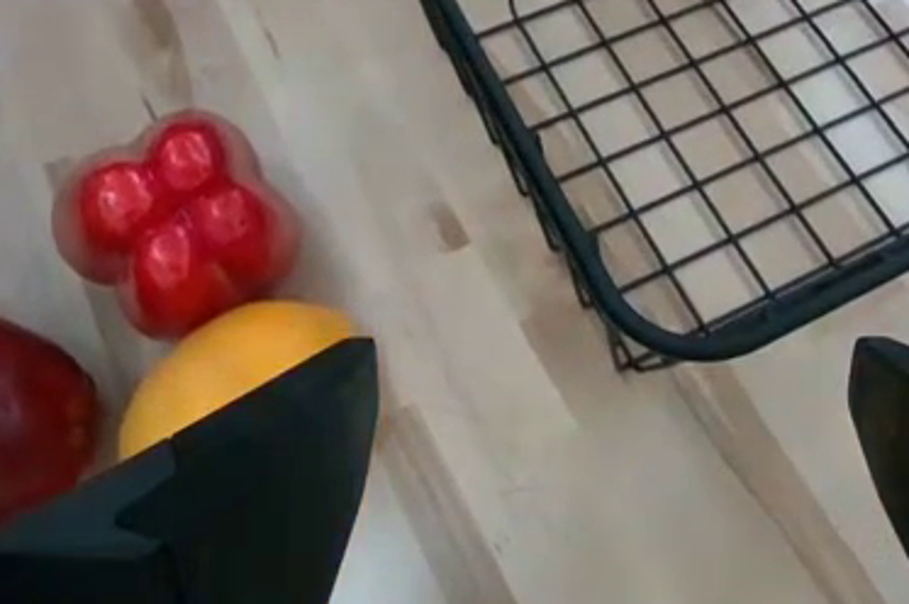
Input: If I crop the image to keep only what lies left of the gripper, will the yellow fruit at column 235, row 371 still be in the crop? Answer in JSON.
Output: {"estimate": "yes"}
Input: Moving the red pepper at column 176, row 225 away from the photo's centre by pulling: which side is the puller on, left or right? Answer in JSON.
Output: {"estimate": "left"}
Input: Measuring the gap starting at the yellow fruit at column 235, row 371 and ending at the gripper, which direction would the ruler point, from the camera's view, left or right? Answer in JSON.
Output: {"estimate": "right"}
